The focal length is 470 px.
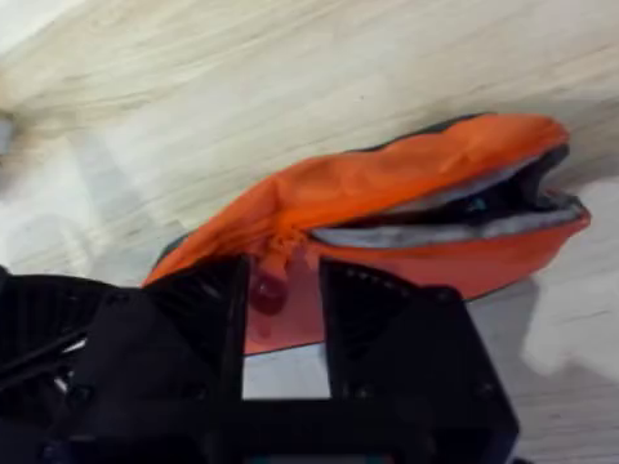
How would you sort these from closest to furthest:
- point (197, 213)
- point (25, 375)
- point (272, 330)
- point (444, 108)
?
point (25, 375), point (272, 330), point (444, 108), point (197, 213)

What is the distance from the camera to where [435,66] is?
256mm

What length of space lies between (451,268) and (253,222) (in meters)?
0.09

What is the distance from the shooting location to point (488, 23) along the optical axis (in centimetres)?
24.7

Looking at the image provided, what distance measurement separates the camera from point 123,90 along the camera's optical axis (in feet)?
1.05

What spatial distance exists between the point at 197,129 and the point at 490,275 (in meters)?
0.20

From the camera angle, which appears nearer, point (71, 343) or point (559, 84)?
point (71, 343)

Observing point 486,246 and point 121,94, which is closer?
point 486,246

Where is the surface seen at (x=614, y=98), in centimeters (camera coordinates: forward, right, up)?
(23.1, 14.3, 6.3)

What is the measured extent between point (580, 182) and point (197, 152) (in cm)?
21.6

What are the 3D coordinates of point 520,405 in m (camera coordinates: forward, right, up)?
(0.248, 0.106, -0.088)

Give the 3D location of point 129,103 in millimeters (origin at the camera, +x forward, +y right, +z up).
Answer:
(319, -125, 89)

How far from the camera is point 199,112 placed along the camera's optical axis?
0.30 meters

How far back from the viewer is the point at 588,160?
0.23 metres

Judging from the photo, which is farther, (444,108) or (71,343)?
(444,108)

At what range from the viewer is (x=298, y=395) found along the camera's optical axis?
0.29 m

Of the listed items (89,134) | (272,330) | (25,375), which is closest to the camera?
(25,375)

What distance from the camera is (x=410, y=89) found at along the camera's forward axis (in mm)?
260

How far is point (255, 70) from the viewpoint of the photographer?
0.29 meters

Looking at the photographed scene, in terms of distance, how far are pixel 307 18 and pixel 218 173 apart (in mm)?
108

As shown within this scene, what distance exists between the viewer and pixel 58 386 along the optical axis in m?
0.18

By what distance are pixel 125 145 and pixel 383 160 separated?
201mm

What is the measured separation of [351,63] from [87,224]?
21.7cm
